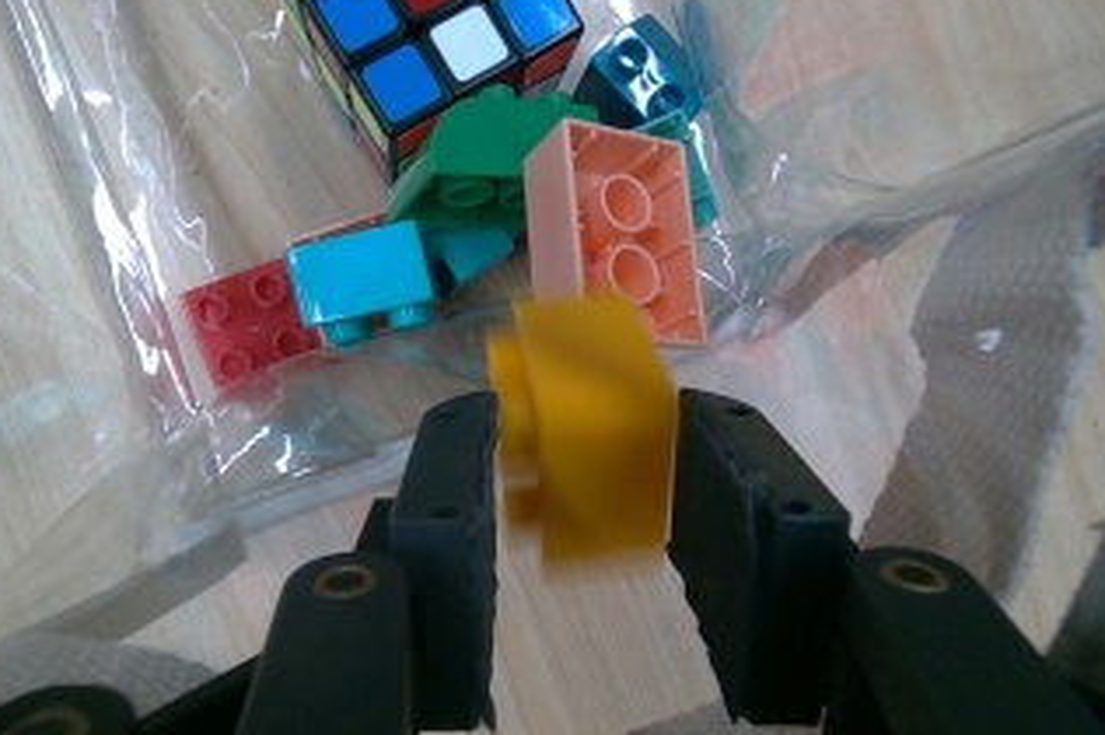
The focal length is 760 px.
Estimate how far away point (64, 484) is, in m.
0.22
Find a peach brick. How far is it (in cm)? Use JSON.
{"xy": [624, 225], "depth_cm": 15.8}
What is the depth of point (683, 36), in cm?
24.1
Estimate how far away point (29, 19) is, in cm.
21.6
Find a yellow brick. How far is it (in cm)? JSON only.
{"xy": [589, 414], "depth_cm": 10.5}
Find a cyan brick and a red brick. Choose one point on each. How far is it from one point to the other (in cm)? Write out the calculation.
Cyan brick: pixel (365, 274), depth ≈ 17.8 cm
Red brick: pixel (239, 320), depth ≈ 20.8 cm
Offset across the image ≈ 4.1 cm
Depth offset = 20.8 - 17.8 = 3.0 cm
Straight-line distance = √(offset across the image² + depth offset²) = √(4.1² + 3.0²) = 5.1 cm
